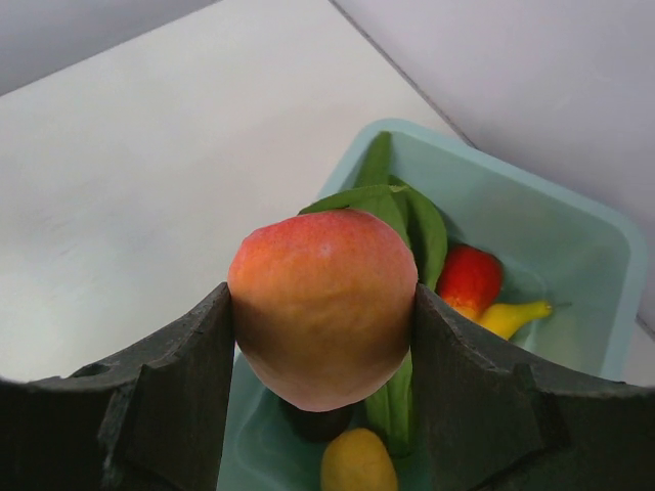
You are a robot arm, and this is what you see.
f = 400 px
**Question:** Estimate how far from the lens the spot at pixel (x=390, y=73) is. Answer in inches. Round it.
**Answer:** 20 in

**Question:** Check whether the distance from the camera to the spot at pixel (x=482, y=438) exceeds 4 in.
**Answer:** No

**Question:** What is the distance between the teal bin located at (x=531, y=195) and the spot at pixel (x=402, y=356), measured point to point? Answer in inches. Round it.
**Answer:** 8 in

**Question:** Is the teal bin located at (x=531, y=195) farther from the camera than the spot at pixel (x=402, y=356), or is it the other way around?
**Answer:** The teal bin located at (x=531, y=195)

**Question:** The spot at pixel (x=217, y=140) and the spot at pixel (x=335, y=452): which one is nearer to the camera?
**Answer:** The spot at pixel (x=335, y=452)

**Question:** What's the spatial distance between the spot at pixel (x=226, y=347) and the spot at pixel (x=217, y=140)? Answer in inches. Round it.
**Answer:** 15 in

**Question:** Which is closer: the spot at pixel (x=182, y=143), the spot at pixel (x=226, y=347)?
**Answer:** The spot at pixel (x=226, y=347)

